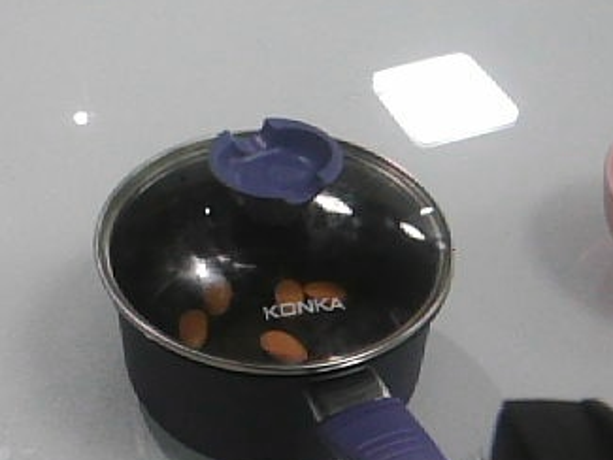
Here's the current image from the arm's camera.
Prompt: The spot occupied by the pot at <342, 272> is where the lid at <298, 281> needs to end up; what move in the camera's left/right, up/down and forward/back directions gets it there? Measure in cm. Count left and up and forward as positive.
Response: [-2.0, 0.4, 0.7]

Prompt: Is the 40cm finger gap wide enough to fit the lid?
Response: yes

